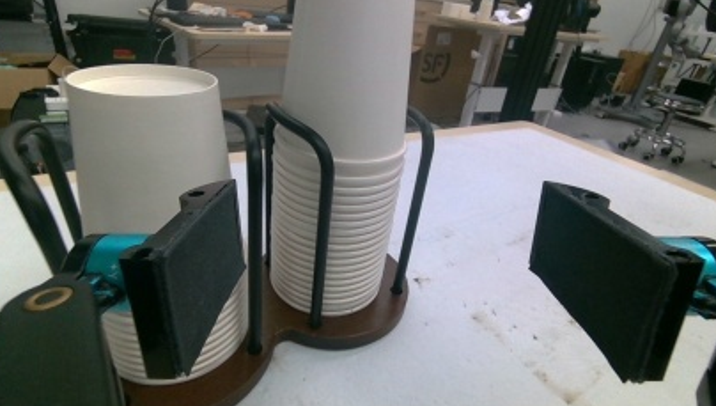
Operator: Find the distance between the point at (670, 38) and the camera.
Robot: Roughly 135.6 inches.
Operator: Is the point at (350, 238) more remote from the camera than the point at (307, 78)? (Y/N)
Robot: Y.
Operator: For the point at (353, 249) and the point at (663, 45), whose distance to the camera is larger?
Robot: The point at (663, 45).
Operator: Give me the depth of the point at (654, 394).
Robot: Roughly 9.2 inches.
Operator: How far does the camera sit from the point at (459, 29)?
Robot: Roughly 98.9 inches.
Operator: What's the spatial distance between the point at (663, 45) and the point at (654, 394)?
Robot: Roughly 181.1 inches.
